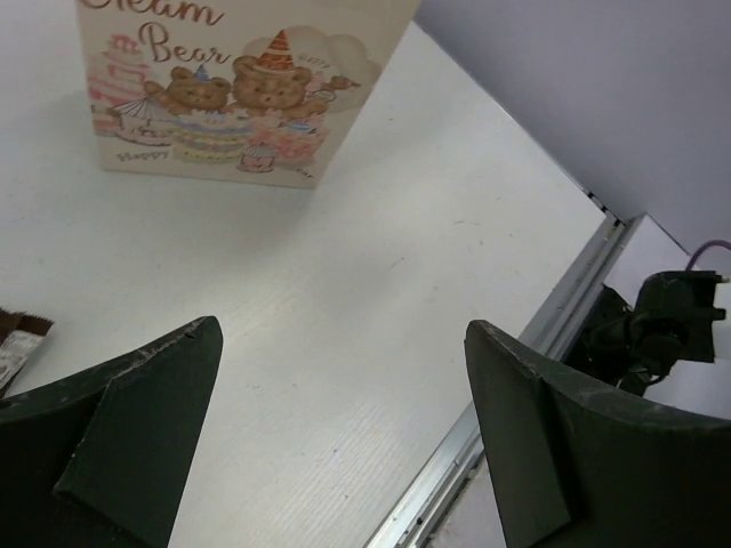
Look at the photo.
* **the spot at (149, 186) depth:** 42 cm
* **camera-to-spot at (473, 312) distance:** 50 cm
* **larger camera distance the spot at (41, 525) or the spot at (350, 284):** the spot at (350, 284)
* **viewer distance to the spot at (81, 154):** 41 cm
* **depth at the spot at (499, 236):** 56 cm
